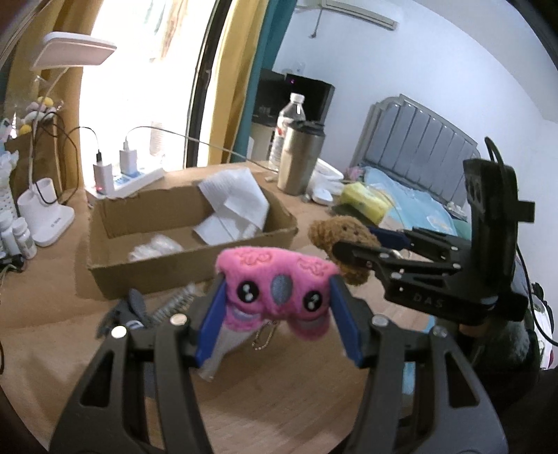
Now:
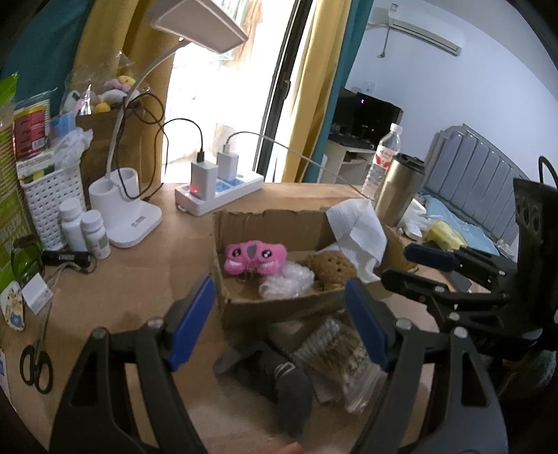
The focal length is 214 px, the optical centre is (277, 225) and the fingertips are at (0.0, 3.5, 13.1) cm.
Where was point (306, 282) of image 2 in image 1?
[169, 251]
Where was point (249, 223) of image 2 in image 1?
[127, 206]
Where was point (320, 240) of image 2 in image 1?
[204, 214]
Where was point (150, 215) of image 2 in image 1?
[65, 215]
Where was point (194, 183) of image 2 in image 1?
[97, 181]
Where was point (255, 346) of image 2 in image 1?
[116, 308]
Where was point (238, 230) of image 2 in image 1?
[119, 214]
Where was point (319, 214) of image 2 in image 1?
[192, 188]
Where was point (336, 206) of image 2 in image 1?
[209, 178]
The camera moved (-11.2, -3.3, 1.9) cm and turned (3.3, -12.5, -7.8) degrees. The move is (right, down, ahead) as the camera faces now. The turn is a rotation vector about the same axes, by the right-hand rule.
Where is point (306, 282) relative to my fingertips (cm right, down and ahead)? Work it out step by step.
In image 1: (169, 251)
Lens distortion: too large to triangulate
Estimated depth ≈ 23.9 cm
Right of the camera = (x - centre x) × depth / focal length = (306 - 277) × 23.9 / 214 = 3.2 cm
Down from the camera = (y - centre y) × depth / focal length = (282 - 225) × 23.9 / 214 = 6.4 cm
From the fingertips = (right, down, depth) - fingertips = (3.2, 6.4, 23.9) - (0.0, 3.5, 13.1) = (3.2, 2.9, 10.8) cm
Between the fingers? no
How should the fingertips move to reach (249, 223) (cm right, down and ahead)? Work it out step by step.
In image 1: (127, 206)
Lens distortion: too large to triangulate
Estimated depth ≈ 26.9 cm
Right of the camera = (x - centre x) × depth / focal length = (249 - 277) × 26.9 / 214 = -3.5 cm
Down from the camera = (y - centre y) × depth / focal length = (223 - 225) × 26.9 / 214 = -0.3 cm
From the fingertips = (right, down, depth) - fingertips = (-3.5, -0.3, 26.9) - (0.0, 3.5, 13.1) = (-3.5, -3.8, 13.8) cm
Between the fingers? no
